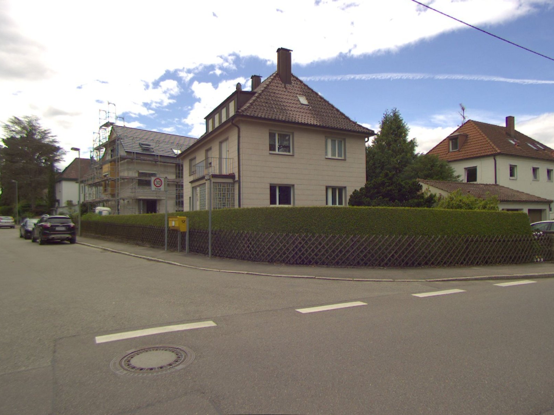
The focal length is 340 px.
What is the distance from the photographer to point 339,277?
8.78 metres

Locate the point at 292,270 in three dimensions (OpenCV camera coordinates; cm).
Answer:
(43, 171, 957)

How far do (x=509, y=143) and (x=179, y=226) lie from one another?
31798mm

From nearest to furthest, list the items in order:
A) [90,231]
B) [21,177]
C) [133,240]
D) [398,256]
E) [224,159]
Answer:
1. [398,256]
2. [133,240]
3. [224,159]
4. [90,231]
5. [21,177]

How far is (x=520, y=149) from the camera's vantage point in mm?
32027

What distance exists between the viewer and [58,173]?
195 ft

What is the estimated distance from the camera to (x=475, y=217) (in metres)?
12.1

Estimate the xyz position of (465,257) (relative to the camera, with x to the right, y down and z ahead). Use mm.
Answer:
(6252, 1593, 11493)

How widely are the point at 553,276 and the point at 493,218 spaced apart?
3.18 meters

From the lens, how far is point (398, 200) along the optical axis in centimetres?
1785

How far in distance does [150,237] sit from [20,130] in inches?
2226

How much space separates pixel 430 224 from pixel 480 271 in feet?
7.04

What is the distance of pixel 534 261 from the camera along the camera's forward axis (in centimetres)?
1214

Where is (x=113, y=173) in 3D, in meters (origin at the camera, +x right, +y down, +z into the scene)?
(-17.84, -3.61, 36.63)

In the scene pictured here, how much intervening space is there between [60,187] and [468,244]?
6186cm

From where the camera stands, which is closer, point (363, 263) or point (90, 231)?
point (363, 263)

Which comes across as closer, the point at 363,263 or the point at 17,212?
the point at 363,263

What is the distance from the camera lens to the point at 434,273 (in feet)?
30.8

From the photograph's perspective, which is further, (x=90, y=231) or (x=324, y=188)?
(x=90, y=231)

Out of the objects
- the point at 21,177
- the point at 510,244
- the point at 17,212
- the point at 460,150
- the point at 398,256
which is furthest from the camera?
the point at 17,212

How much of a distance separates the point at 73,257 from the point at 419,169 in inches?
990

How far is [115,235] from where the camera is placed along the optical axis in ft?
65.1

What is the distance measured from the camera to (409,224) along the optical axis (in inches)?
434
